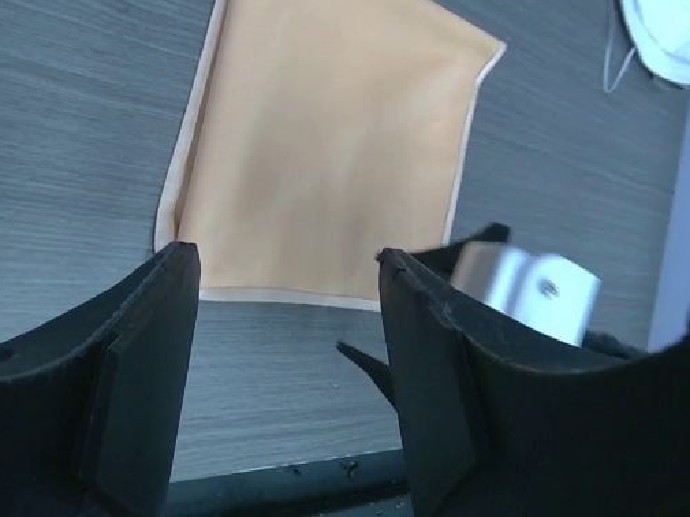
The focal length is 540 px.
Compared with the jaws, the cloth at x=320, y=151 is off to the right.
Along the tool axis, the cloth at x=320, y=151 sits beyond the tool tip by 18 cm.
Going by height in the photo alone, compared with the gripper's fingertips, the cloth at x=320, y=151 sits higher.
